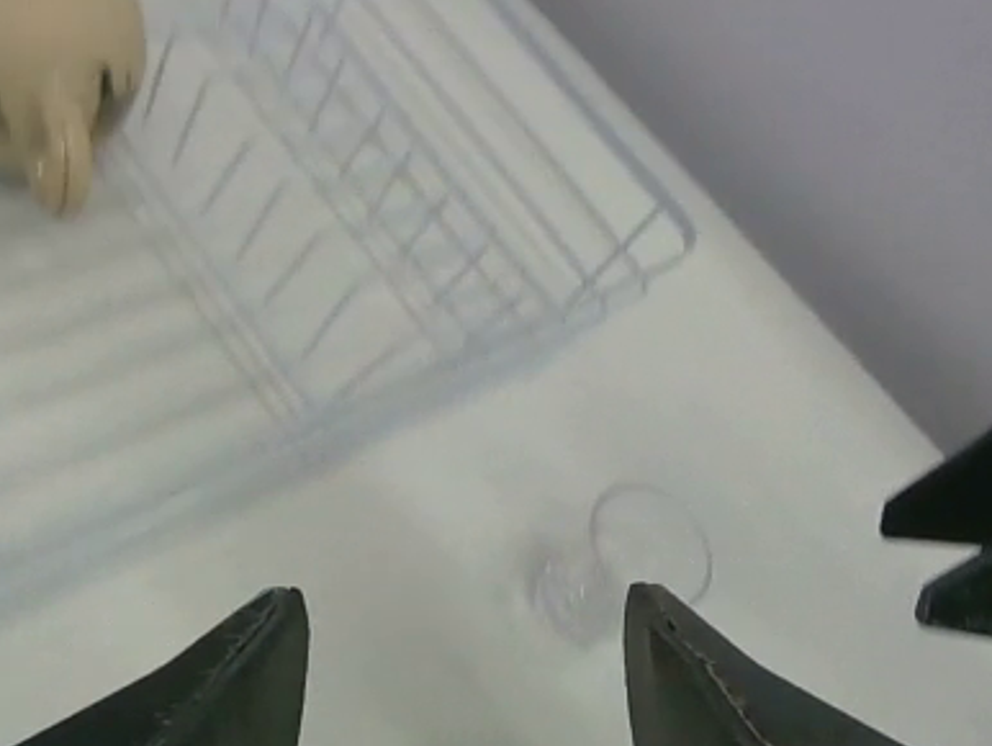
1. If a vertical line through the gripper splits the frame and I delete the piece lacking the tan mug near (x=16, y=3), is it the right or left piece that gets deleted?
right
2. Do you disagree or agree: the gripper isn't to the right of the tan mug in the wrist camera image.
disagree
